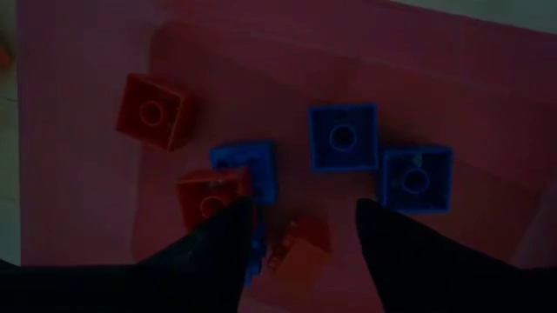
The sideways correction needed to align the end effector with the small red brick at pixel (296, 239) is 0.3cm to the left.
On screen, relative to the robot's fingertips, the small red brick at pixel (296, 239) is lower.
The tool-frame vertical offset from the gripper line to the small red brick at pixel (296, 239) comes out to 3.3cm down.
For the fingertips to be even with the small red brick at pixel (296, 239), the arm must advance 2.3cm.
